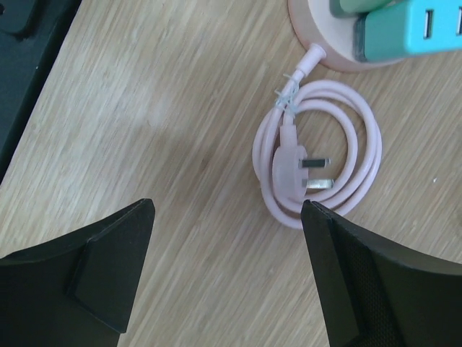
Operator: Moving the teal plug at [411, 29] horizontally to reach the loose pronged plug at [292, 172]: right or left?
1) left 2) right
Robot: 1
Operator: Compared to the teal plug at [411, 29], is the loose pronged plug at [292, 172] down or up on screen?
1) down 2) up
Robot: 1
